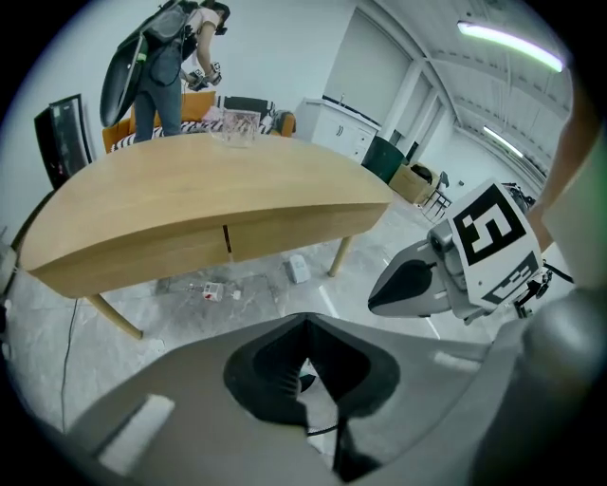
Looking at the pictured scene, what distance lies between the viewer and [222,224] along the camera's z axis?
143mm

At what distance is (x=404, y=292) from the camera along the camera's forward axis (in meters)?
0.147

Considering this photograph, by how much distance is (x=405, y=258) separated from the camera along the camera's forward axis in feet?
0.523

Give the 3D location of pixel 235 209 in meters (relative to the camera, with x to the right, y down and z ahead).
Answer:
(-0.075, -0.037, 0.142)

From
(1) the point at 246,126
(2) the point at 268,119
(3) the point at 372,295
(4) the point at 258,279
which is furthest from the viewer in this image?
(2) the point at 268,119

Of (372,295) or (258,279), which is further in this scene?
(258,279)

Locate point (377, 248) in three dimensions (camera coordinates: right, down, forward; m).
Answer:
(0.483, 0.027, 0.915)

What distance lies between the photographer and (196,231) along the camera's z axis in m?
0.153

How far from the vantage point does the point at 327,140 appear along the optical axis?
4.875ft

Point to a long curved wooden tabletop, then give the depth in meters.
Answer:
(189,203), 0.129 meters

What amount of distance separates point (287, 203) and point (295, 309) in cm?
45.8

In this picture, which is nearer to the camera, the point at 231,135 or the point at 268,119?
the point at 231,135

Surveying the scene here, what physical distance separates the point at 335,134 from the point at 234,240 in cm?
187.3

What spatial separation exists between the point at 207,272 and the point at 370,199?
61.5cm

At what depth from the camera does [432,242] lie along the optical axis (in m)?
0.123

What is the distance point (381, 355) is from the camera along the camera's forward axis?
49 mm

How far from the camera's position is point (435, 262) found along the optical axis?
0.397ft

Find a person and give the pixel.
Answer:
(167, 57)

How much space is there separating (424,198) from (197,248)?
3.196 m
